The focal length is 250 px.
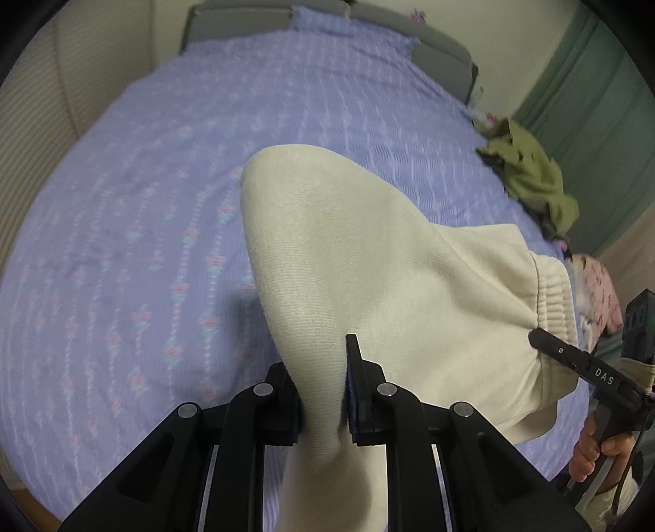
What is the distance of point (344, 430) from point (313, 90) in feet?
2.68

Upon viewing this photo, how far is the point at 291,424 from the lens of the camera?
0.07 m

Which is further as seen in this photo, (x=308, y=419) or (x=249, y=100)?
(x=249, y=100)

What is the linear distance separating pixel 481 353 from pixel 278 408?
8.56 inches

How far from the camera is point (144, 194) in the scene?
0.33 metres

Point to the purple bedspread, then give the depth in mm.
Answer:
[143, 205], 326 mm

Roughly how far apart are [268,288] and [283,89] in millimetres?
747

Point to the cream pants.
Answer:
(368, 266)

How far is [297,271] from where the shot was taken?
0.10 m

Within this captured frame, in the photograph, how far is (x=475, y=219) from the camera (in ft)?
1.68

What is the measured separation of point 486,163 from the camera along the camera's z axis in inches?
28.24

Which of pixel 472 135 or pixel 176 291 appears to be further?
pixel 472 135

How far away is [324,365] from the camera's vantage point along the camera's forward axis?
8.5cm

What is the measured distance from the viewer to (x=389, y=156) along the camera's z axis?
20.06 inches

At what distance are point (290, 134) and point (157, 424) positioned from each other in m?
0.57

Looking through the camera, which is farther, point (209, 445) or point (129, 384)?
point (129, 384)

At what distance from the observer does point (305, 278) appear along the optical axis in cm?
9.5

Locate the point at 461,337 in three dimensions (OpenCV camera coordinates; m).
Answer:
(0.126, 0.054, 0.201)

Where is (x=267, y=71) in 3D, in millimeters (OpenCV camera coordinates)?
(-200, -731, 640)
